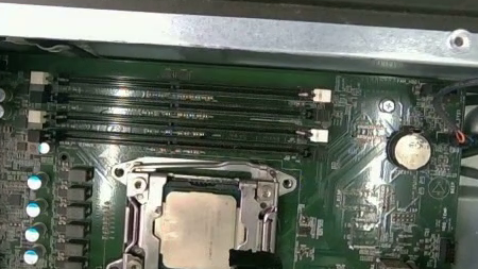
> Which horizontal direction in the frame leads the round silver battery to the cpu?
left
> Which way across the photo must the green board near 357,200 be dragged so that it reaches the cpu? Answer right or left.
left
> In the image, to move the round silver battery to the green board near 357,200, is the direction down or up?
down
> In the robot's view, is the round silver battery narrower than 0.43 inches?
No.
